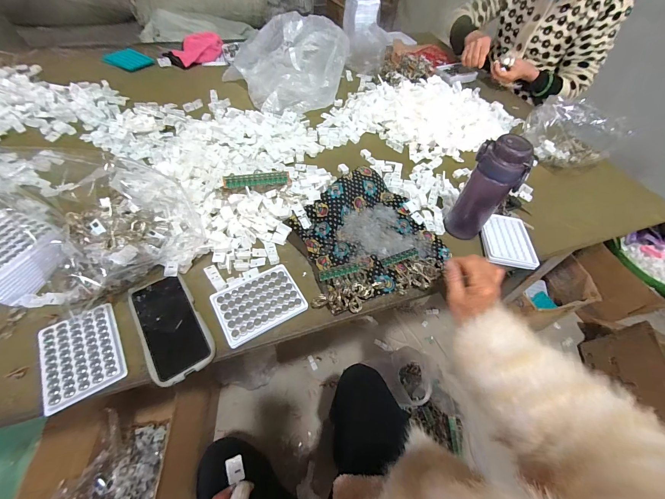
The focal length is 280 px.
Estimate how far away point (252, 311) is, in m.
0.45
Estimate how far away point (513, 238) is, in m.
0.57
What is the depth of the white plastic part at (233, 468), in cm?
37.0
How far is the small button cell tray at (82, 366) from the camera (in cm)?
39.8
